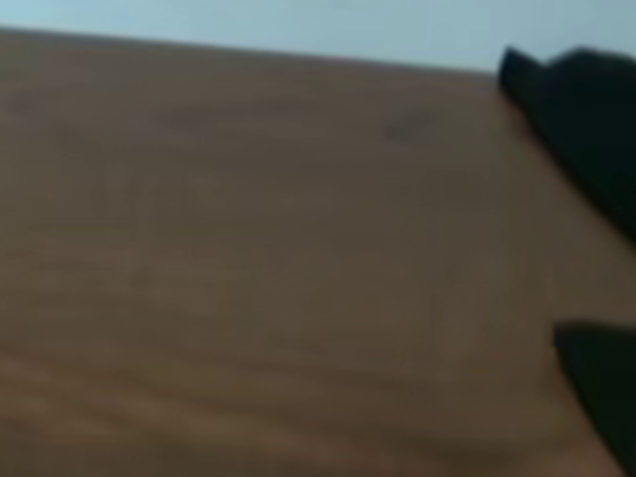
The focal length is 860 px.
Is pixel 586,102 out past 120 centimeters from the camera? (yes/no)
no
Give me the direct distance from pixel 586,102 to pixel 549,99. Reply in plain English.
2.1 centimeters
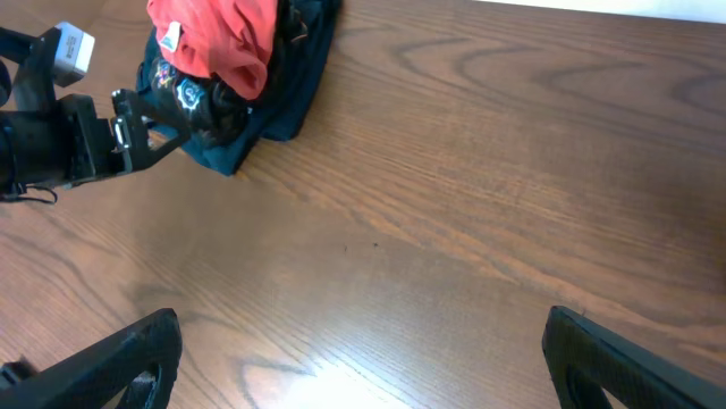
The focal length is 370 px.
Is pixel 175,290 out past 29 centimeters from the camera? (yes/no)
yes
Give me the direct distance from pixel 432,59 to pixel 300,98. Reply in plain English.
19.0 centimeters
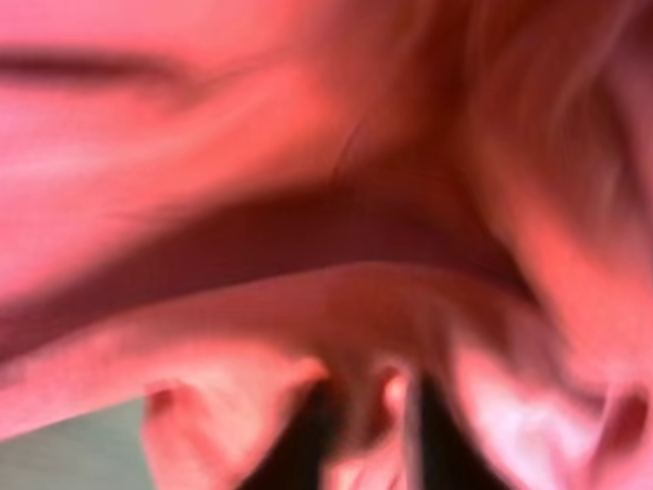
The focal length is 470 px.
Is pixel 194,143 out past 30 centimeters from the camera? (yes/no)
no
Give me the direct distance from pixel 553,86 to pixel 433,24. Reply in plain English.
3.8 centimeters
